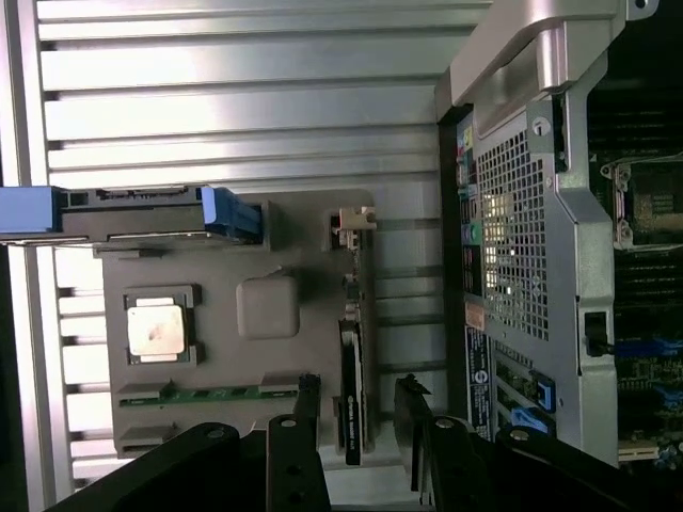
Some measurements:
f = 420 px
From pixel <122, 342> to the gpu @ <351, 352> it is 19.4 centimetres.
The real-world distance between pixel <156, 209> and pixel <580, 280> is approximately 19.1 centimetres.
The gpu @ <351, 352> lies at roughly 26.8 centimetres from the camera.
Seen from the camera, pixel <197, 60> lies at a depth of 34.1 centimetres.
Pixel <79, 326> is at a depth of 34.4 centimetres.
